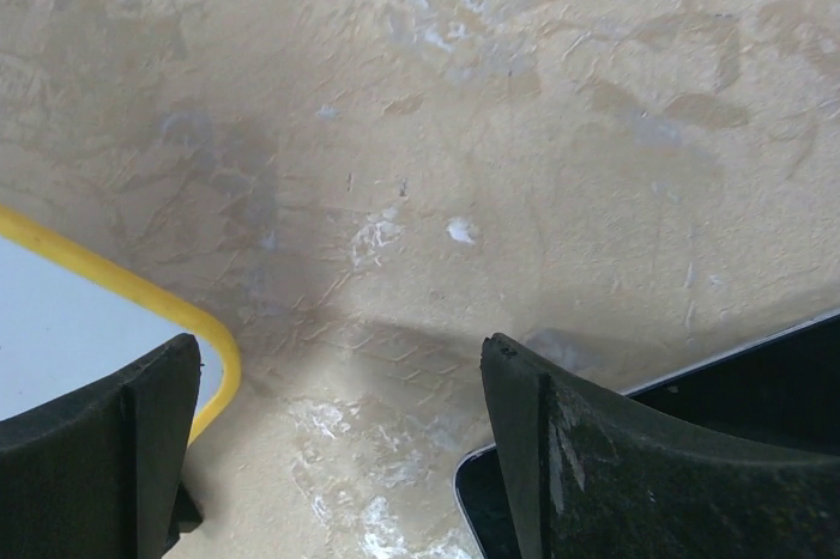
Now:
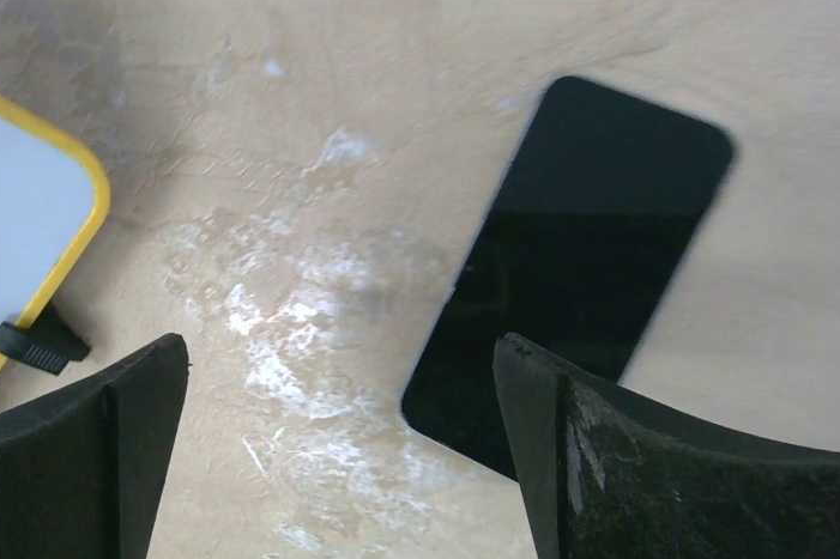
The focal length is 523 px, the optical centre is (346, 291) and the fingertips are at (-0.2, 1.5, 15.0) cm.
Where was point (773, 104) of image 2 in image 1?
out of view
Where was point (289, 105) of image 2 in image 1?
[475, 283]
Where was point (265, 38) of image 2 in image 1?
[452, 192]
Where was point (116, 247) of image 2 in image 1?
[245, 411]
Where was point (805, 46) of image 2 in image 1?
out of view
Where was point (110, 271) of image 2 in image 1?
[235, 436]
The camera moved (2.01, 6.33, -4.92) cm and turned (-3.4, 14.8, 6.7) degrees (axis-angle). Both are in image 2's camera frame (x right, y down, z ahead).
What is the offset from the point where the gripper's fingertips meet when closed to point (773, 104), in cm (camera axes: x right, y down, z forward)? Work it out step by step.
Match in image 1: out of view, so can't triangulate
Estimated depth ≈ 17.8 cm
Right of the camera ≈ 14.8 cm
Down from the camera ≈ -6.5 cm
From the fingertips = (right, down, depth) - fingertips = (14.8, -6.5, 17.8) - (-0.2, 1.5, 15.0) = (15.0, -8.0, 2.8) cm
Would closing now pinch that exact spot? no
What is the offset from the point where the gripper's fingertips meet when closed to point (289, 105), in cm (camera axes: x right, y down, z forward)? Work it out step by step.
Match in image 1: (475, 283)
Lens distortion: small
With the camera's turn undone = (475, 283) rotated by (3.4, -14.8, -6.7) degrees = (334, 246)
Parallax in y = 246 - 105 = 141 px
Pixels from centre = 246 - 291 = -45 px
Depth = (focal length × move down - pixels from centre × move ahead) / parallax = (523 × 6.33 - (-45) × (-4.92)) / 141 = (3310.59 - 221.4) / 141 = 3089.19 / 141 = 21.9 cm
Right of the camera = (x - centre x) × depth / focal length = (289 - 346) × 21.9 / 523 = -2.4 cm
Down from the camera = (y - centre y) × depth / focal length = (105 - 291) × 21.9 / 523 = -7.8 cm
From the fingertips = (right, down, depth) - fingertips = (-2.4, -7.8, 21.9) - (-0.2, 1.5, 15.0) = (-2.2, -9.3, 6.9) cm
Would closing now pinch that exact spot? no
